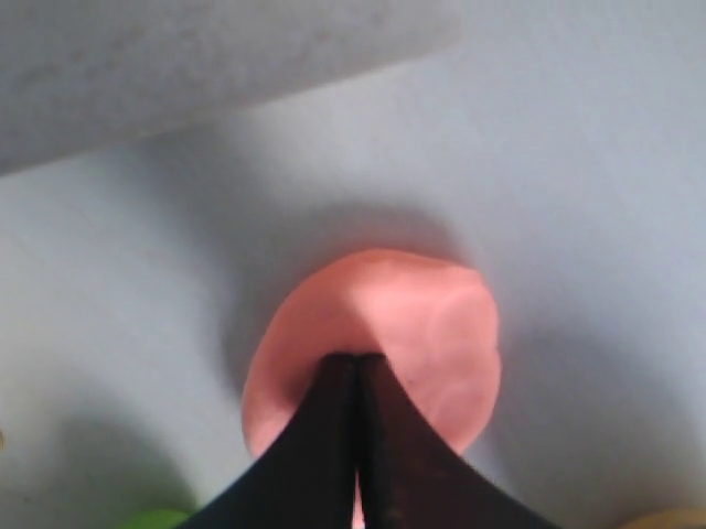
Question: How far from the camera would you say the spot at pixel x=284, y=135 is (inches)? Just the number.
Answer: 4.1

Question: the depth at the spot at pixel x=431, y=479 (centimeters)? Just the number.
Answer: 7.2

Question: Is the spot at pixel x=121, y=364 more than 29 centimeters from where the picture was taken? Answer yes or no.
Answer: No.

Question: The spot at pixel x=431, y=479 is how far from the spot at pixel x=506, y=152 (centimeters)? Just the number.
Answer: 6.1

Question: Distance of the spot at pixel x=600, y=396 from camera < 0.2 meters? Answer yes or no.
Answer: Yes.

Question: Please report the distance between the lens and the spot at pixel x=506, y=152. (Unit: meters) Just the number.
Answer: 0.104

